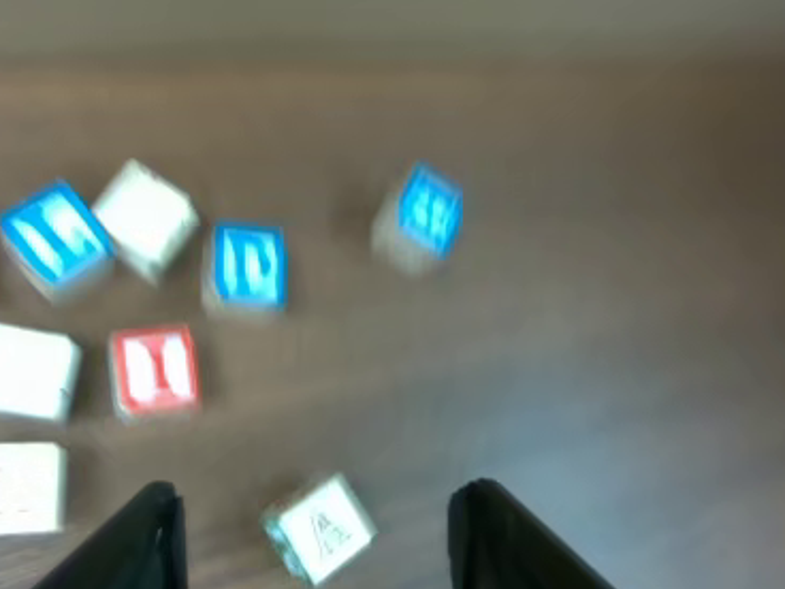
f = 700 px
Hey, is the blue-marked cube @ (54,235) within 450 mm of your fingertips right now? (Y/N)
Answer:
Y
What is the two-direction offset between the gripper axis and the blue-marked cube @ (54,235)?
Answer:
left 108 mm and down 36 mm
